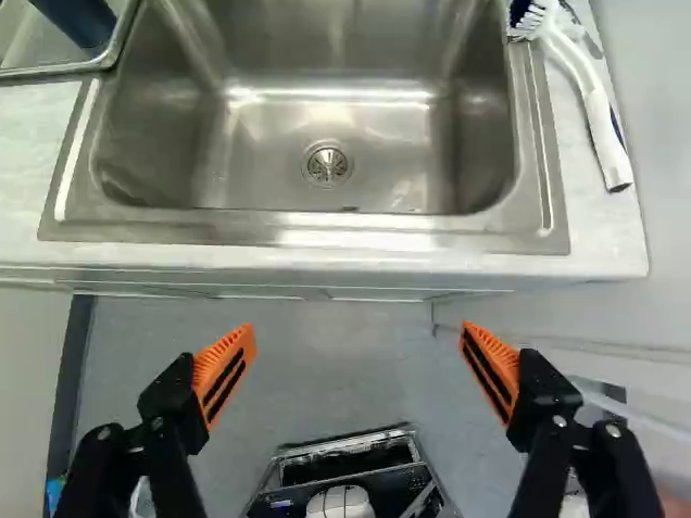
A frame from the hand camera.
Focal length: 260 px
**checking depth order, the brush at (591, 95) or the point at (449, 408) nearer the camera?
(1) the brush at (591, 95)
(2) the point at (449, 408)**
(1)

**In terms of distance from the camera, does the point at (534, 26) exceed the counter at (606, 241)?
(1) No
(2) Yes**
(2)

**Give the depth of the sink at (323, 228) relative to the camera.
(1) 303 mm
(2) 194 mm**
(1)

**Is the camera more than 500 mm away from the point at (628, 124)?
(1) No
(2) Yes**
(1)

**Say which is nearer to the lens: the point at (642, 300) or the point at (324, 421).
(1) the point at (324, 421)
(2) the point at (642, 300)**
(2)

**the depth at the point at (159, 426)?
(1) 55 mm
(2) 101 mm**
(2)

